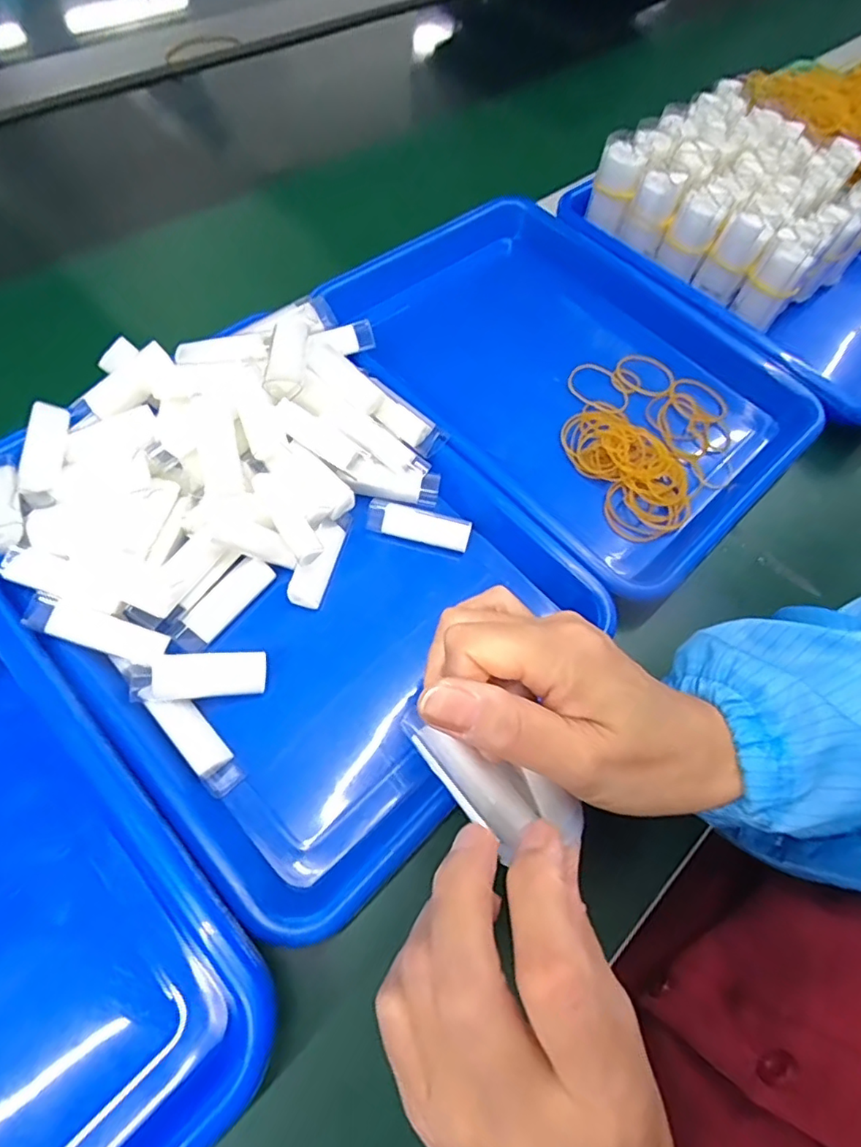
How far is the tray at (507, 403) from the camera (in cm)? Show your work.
Opposite edges: (397, 248), (716, 546)
Real size ≈ 33.5 cm
Size in pixels = sqrt((716 - 397)^2 + (546 - 248)^2) = 437 px
Focal length ≈ 570 px
Distance = focal length * real size / size in pixels = 570 * 33.5 / 437 = 43.7 cm
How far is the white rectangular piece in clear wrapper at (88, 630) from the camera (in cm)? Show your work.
Opposite edges: (28, 607), (164, 654)
Real size ≈ 7.3 cm
Size in pixels = sqrt((164 - 28)^2 + (654 - 607)^2) = 144 px
Distance = focal length * real size / size in pixels = 570 * 7.3 / 144 = 28.9 cm
